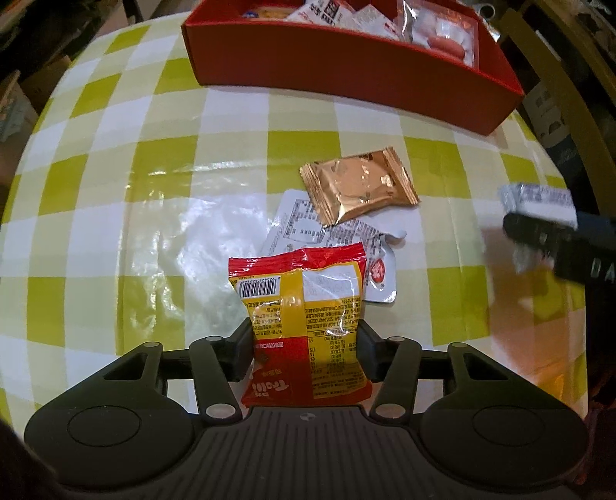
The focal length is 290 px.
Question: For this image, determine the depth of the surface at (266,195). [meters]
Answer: 0.192 m from the camera.

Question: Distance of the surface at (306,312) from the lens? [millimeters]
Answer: Roughly 133 mm from the viewpoint.

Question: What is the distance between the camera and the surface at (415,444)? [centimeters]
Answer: 4.9 cm from the camera.

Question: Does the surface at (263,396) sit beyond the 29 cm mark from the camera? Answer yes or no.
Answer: no

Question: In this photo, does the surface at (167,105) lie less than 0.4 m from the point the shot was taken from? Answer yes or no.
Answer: yes

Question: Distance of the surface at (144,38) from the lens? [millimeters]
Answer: That's 229 mm.

